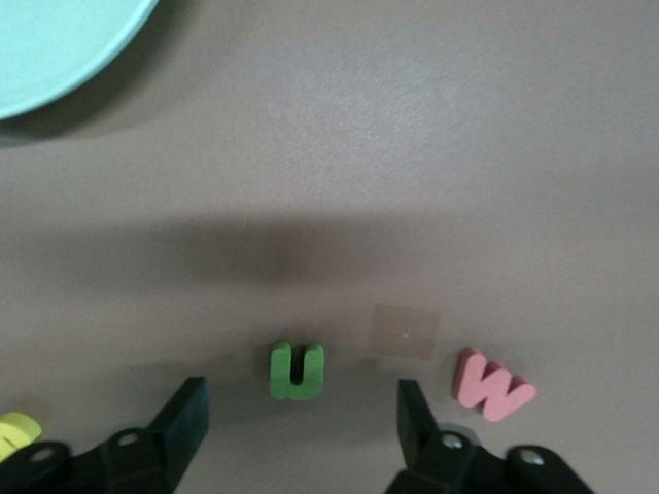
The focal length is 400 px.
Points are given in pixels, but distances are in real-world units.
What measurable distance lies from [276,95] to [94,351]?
141 millimetres

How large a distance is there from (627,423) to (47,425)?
0.905 feet

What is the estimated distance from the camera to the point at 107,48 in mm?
137

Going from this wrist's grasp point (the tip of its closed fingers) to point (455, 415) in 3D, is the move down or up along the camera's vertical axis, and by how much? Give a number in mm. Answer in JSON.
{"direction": "down", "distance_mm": 19}

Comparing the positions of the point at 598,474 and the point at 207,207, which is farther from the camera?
the point at 598,474

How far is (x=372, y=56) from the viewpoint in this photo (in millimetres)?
164

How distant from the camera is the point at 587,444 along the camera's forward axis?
0.625ft

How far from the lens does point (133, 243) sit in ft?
0.57

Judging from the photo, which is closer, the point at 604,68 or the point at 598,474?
the point at 604,68

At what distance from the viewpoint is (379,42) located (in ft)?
0.54

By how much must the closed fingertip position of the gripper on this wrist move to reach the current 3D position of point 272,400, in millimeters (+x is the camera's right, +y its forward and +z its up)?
(-17, 22, -12)

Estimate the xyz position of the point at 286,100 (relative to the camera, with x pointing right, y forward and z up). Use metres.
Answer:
(-0.019, 0.166, 0.062)

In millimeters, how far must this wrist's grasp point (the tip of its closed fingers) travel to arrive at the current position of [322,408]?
28

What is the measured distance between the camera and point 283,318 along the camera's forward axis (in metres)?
0.18

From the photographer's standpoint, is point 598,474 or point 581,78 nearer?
point 581,78

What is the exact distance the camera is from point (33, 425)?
0.605 feet

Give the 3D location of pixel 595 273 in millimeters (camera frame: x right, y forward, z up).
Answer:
(119, 178, -11)

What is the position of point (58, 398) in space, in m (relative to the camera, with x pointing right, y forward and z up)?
(-0.128, 0.185, -0.070)

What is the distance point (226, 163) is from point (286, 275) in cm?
5.5

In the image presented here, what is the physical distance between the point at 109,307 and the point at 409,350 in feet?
0.45

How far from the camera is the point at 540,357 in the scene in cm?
18.4

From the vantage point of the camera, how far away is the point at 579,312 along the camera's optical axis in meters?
0.18

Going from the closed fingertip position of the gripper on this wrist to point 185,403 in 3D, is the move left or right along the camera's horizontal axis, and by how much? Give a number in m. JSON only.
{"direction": "left", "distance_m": 0.038}
